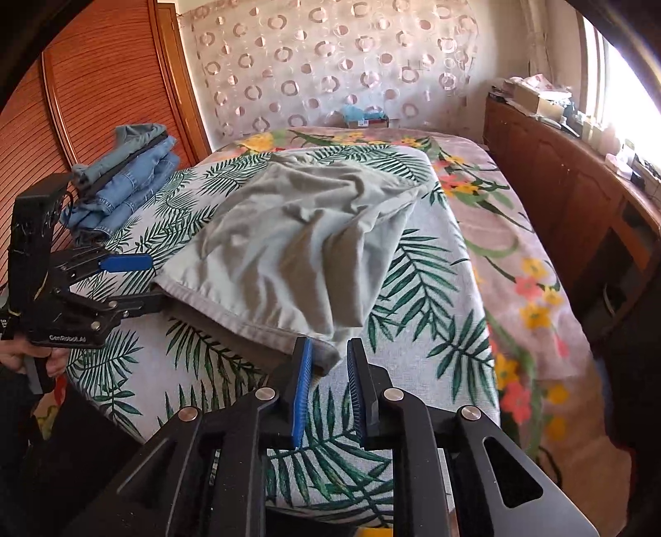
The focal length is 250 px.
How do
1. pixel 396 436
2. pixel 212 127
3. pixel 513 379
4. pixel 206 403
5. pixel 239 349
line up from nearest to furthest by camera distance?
pixel 396 436 < pixel 206 403 < pixel 239 349 < pixel 513 379 < pixel 212 127

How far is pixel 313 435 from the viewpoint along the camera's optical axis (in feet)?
0.40

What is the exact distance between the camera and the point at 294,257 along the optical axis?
0.20m

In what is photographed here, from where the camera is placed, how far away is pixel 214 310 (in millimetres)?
163

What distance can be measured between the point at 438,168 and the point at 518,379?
80.7cm

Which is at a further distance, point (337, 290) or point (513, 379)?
point (513, 379)

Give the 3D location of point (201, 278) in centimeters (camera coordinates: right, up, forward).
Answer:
(-10.3, 0.3, 18.9)

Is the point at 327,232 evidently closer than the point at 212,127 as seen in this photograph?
Yes

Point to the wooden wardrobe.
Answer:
[83,82]

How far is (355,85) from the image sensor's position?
1.51 m

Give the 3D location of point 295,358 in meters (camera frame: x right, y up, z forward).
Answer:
(-0.013, -0.031, 0.100)

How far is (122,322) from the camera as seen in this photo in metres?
0.19

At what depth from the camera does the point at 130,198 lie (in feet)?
1.15

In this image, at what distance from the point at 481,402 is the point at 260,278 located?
0.569ft

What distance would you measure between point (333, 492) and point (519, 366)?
0.43 meters

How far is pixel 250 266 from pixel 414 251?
0.453 ft

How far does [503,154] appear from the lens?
4.258 ft

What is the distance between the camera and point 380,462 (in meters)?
0.11
